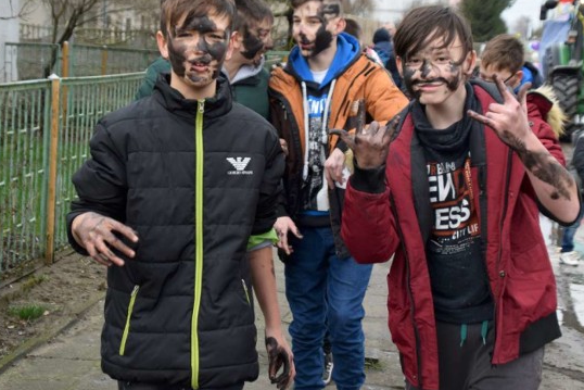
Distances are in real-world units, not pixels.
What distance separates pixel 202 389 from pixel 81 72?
13389 millimetres

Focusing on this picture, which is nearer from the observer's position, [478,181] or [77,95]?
[478,181]

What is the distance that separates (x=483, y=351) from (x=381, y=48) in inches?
400

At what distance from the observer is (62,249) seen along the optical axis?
7287mm

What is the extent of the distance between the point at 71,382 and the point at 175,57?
2.56 m

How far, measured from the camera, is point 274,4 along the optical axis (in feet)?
64.0

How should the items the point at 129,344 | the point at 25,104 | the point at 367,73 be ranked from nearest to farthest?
the point at 129,344
the point at 367,73
the point at 25,104

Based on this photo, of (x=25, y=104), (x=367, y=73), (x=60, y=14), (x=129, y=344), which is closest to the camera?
(x=129, y=344)

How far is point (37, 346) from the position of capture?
5482 millimetres

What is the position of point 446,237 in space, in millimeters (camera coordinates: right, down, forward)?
(533, 146, 3183)

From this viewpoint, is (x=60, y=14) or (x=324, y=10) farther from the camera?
(x=60, y=14)

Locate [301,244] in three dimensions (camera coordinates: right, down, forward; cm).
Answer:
(4, 24, 446)

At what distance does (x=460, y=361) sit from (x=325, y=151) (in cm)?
146

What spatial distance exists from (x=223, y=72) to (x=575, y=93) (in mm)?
14737

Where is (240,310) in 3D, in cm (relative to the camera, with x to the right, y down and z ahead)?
(-16, 35, 284)

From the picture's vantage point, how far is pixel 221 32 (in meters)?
3.05

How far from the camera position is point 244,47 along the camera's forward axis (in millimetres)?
4395

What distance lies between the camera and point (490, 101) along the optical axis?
321 cm

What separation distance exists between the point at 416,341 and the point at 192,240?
0.90 meters

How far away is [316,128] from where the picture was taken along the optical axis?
14.4 feet

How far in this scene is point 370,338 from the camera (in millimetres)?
5951

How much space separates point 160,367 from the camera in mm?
2740

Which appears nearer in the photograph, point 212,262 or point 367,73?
point 212,262
